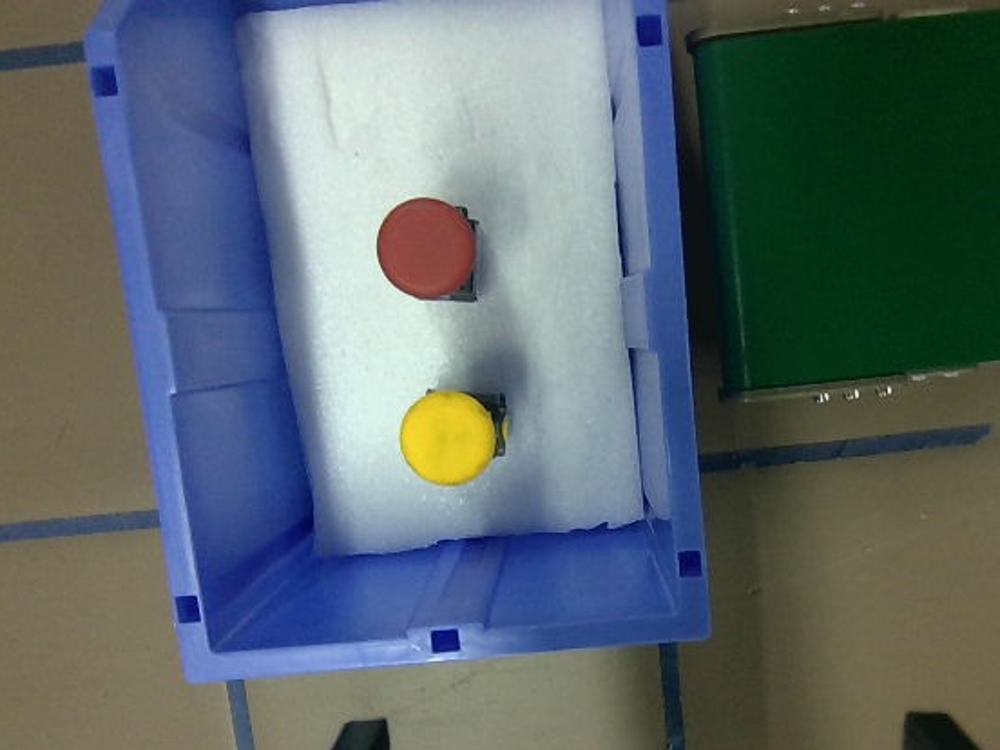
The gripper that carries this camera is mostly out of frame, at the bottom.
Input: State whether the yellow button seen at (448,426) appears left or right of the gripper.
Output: Left.
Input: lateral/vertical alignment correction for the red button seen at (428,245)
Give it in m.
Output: Left by 0.071 m; up by 0.113 m.
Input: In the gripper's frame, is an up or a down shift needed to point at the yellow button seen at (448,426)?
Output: Up.
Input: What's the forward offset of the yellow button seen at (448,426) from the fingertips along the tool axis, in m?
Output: Approximately 0.182 m.
